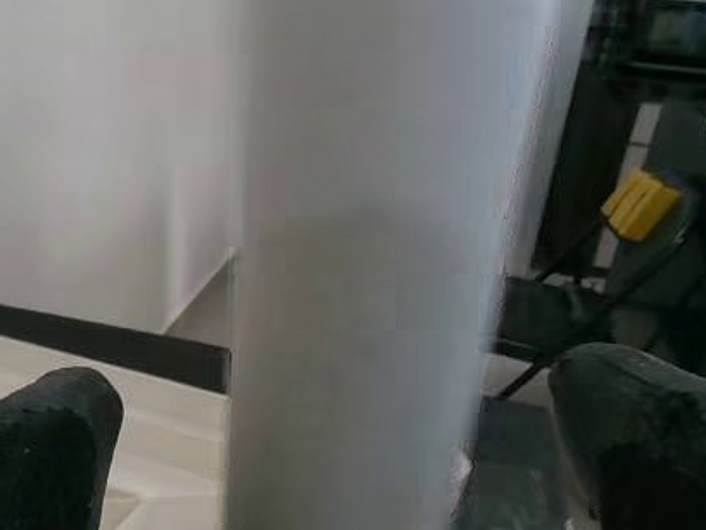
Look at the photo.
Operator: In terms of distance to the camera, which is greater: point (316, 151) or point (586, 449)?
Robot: point (586, 449)
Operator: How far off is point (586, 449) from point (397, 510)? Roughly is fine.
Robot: about 3 centimeters
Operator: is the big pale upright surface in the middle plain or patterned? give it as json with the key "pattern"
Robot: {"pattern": "plain"}
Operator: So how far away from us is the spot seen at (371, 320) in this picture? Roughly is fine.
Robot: about 7 centimeters
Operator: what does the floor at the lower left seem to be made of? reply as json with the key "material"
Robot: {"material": "pale tile or wood-look flooring"}
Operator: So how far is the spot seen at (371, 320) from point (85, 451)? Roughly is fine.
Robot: about 4 centimeters
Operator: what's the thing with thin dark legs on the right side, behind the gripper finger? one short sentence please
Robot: it looks like a dark folding chair with something yellow on it.
